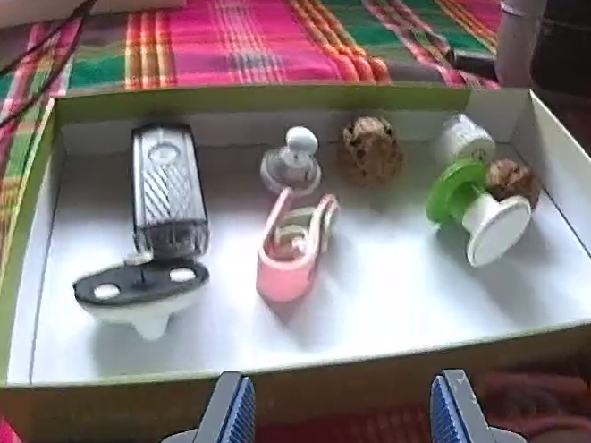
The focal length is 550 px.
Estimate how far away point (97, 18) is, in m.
0.356
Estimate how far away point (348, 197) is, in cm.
24.3
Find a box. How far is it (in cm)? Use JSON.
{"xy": [341, 389], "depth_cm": 15.3}
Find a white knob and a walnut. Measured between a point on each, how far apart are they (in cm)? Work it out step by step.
White knob: at (293, 165), depth ≈ 22.4 cm
Walnut: at (367, 150), depth ≈ 23.5 cm
Gap in the image plane ≈ 3.2 cm
Depth gap = 23.5 − 22.4 = 1.1 cm
Straight-line distance = √(gap in the image plane² + depth gap²) = √(3.2² + 1.1²) = 3.4 cm
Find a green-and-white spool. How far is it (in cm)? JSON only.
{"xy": [477, 206], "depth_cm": 21.4}
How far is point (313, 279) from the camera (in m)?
0.208
